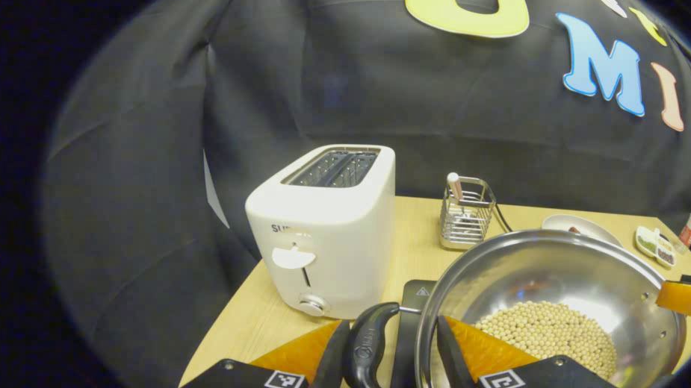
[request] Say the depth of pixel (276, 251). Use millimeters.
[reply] 209 millimeters
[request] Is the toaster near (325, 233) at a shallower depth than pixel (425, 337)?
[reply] nope
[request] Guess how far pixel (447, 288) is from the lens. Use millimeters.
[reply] 147 millimeters
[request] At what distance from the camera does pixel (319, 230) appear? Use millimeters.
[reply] 192 millimeters
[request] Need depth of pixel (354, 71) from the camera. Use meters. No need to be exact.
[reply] 0.47 meters
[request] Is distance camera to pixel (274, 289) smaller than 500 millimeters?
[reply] yep
